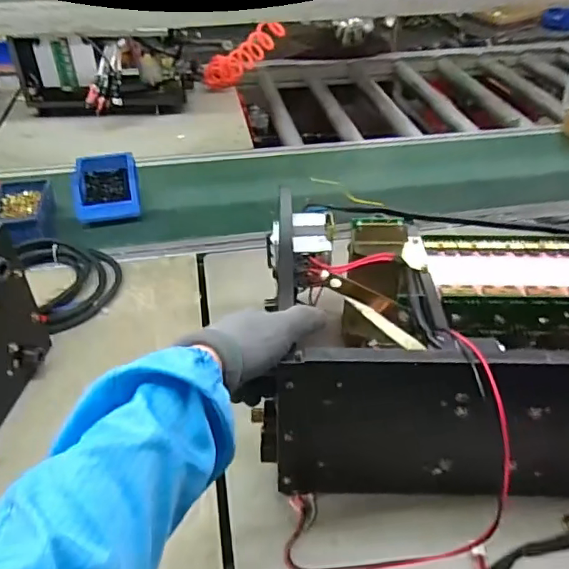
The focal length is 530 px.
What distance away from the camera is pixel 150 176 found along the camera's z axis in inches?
44.56

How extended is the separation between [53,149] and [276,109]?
0.59 m

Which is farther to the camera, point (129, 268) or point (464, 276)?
point (129, 268)

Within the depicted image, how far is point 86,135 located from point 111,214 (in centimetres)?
43.6

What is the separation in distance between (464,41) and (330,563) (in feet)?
6.36

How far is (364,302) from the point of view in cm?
55.7

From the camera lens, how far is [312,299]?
0.73 metres

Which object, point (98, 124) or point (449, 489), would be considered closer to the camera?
point (449, 489)

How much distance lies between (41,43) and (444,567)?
135.3cm

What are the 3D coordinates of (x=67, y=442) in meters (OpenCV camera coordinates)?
(-0.141, 0.102, 0.346)

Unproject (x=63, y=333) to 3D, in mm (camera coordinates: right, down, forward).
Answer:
(-309, 68, 744)

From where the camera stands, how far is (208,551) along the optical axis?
51.7 centimetres

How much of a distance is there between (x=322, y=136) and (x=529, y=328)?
4.592ft

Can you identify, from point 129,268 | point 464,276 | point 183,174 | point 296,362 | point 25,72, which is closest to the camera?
point 296,362

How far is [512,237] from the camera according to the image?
647mm

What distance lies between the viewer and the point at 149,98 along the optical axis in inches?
53.01

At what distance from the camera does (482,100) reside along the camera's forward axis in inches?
62.49

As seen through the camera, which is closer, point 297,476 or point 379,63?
point 297,476

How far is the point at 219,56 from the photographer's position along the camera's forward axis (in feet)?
4.68

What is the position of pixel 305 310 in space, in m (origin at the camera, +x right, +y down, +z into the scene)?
(0.018, 0.023, 0.461)

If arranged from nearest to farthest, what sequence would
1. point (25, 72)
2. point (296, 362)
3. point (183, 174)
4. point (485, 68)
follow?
point (296, 362)
point (183, 174)
point (25, 72)
point (485, 68)

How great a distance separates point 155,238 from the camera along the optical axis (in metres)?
0.96

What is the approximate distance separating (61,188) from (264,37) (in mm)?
644
